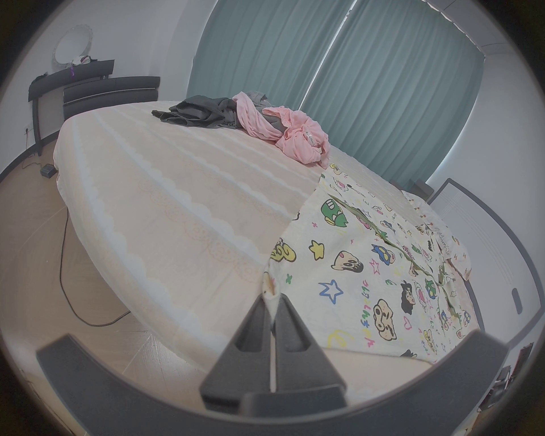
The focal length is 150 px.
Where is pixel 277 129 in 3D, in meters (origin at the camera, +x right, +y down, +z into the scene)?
(0.018, -0.258, 0.387)

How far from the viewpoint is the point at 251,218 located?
0.526 feet

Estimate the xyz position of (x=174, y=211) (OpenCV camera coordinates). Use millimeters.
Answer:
(-94, -6, 127)

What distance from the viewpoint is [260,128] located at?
38.4cm

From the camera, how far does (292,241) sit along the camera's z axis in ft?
0.452

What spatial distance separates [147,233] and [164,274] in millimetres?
41

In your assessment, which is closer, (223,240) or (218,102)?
(223,240)

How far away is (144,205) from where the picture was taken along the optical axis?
0.384 feet

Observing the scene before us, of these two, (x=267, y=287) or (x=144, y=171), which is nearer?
(x=267, y=287)

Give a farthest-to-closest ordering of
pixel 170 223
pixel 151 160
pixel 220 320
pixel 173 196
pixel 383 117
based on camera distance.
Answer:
pixel 383 117 → pixel 151 160 → pixel 173 196 → pixel 170 223 → pixel 220 320

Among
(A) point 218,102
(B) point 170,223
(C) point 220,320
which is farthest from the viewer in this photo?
(A) point 218,102

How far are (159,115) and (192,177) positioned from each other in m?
0.328

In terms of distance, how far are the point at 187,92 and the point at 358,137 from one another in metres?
2.351

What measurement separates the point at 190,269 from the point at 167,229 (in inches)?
1.70

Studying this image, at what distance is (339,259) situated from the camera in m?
0.145

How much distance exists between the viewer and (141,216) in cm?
10.9

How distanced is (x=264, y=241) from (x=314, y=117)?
1.635m

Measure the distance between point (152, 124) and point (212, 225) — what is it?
343mm

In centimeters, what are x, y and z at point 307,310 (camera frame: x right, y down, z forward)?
(2.6, 6.7, 9.3)

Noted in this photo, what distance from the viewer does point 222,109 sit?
1.198 ft

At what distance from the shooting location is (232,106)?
375 millimetres

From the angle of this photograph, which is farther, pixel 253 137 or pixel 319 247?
pixel 253 137

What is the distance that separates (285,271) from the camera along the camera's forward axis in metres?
0.111
